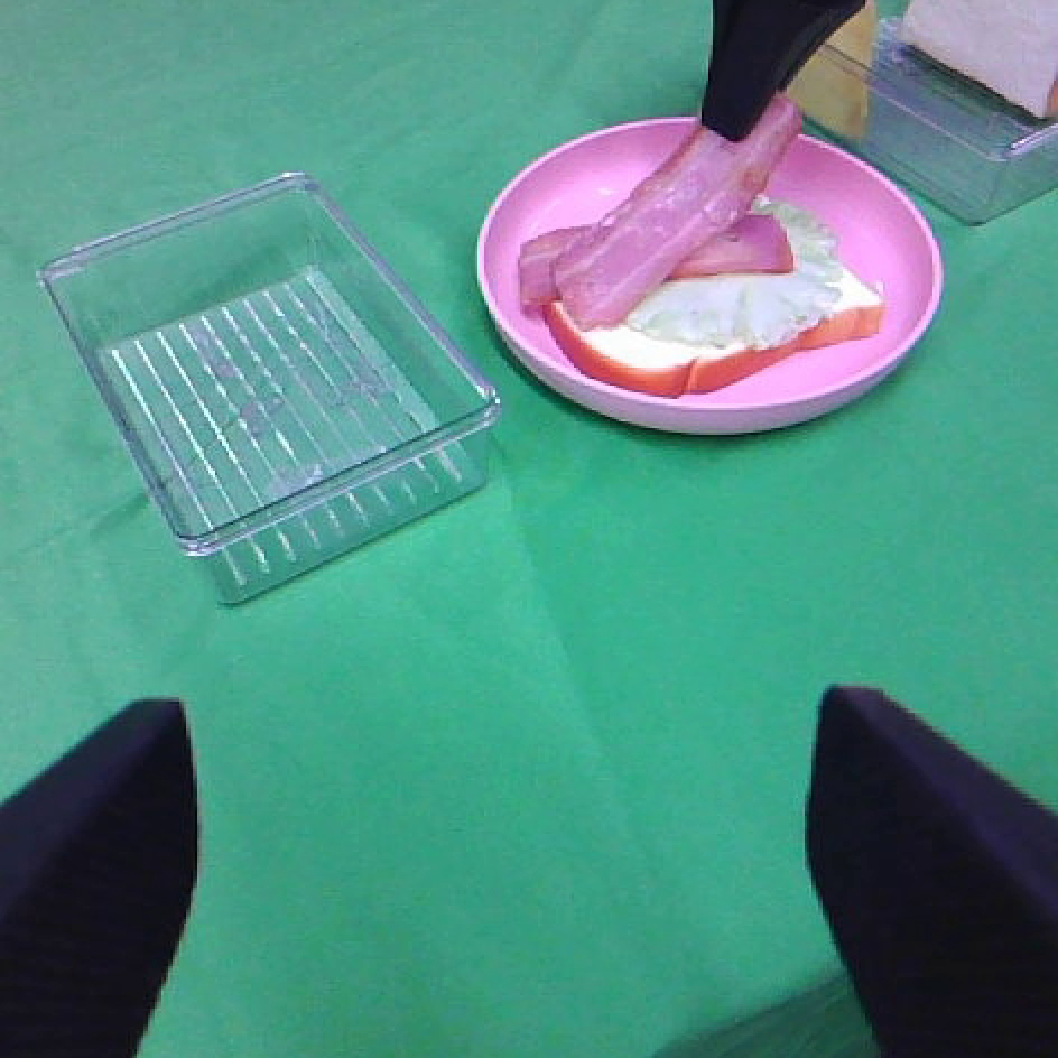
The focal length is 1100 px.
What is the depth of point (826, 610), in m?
0.418
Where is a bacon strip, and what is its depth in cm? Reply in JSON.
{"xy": [713, 175], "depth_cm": 49.3}
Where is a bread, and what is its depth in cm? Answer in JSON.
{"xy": [1018, 41], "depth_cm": 60.7}
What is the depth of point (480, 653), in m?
0.412
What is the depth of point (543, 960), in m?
0.341
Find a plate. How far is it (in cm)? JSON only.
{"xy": [588, 175], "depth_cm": 57.3}
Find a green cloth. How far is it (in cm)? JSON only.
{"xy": [505, 747], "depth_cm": 38.7}
